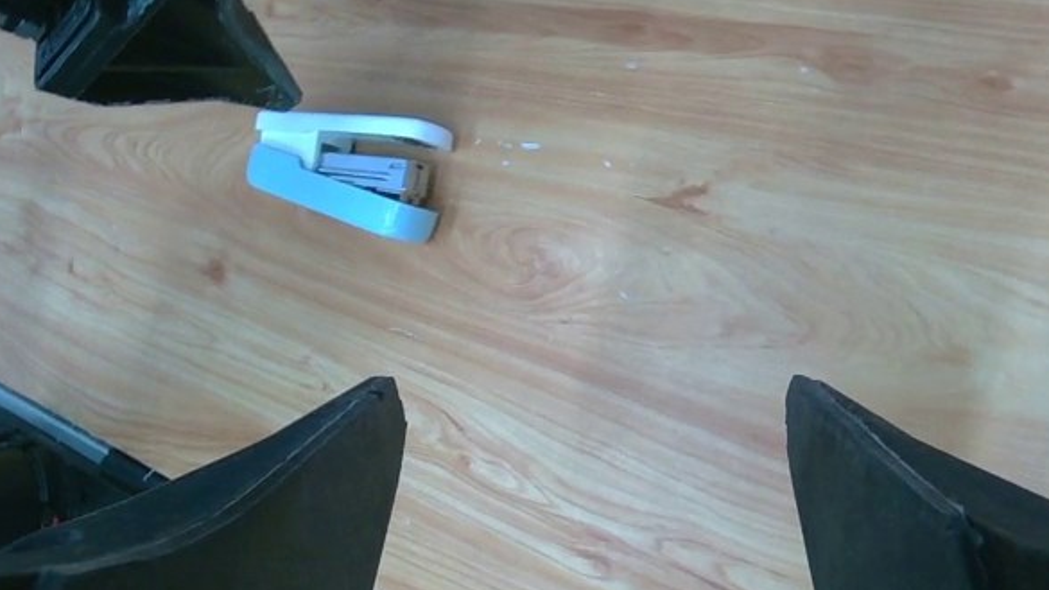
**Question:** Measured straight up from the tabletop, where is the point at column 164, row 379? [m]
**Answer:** 0.000

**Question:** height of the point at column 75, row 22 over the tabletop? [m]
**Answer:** 0.151

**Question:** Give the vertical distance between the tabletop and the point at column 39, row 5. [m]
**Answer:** 0.153

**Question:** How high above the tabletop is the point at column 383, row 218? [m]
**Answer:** 0.027

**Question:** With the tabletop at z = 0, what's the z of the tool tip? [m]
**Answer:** 0.144

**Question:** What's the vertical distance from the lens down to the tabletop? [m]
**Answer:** 0.277

